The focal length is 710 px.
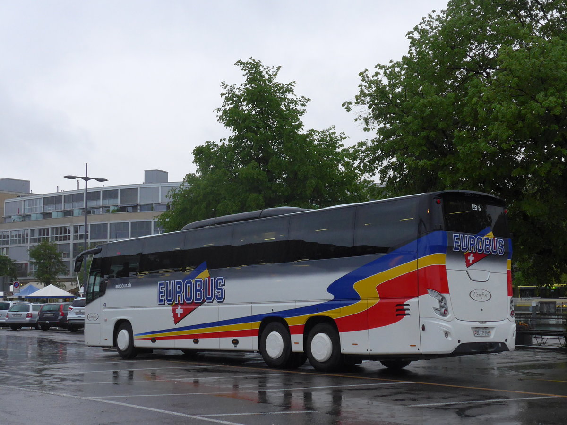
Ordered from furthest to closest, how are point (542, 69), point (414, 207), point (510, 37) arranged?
point (510, 37)
point (542, 69)
point (414, 207)

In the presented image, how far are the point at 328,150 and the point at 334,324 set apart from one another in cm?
2065

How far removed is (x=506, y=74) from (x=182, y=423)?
50.0ft

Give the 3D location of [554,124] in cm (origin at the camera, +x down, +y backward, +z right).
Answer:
(-239, -1945, 741)

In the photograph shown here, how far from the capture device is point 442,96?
2436 centimetres

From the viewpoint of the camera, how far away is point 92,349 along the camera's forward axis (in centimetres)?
2450

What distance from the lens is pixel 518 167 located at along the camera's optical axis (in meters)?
20.7

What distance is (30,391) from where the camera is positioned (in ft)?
39.1

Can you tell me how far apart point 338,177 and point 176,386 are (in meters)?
22.4

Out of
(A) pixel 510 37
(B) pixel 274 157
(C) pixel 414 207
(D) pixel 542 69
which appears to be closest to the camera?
(C) pixel 414 207

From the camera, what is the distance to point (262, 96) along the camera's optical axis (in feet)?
110

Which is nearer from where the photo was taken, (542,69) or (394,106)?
(542,69)

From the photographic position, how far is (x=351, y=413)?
30.2 ft

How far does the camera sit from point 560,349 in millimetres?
22391

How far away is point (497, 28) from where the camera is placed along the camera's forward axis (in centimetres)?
2348

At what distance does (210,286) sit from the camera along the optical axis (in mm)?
18438

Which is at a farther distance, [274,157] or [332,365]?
[274,157]

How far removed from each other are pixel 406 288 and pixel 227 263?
5.84 meters

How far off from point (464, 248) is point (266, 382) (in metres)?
4.53

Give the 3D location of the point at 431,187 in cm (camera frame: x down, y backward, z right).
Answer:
(-85, -2434, 505)

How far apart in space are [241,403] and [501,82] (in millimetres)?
13777

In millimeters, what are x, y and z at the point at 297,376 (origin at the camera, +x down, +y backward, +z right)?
(3293, -14289, 280)

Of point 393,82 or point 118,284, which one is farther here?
point 393,82
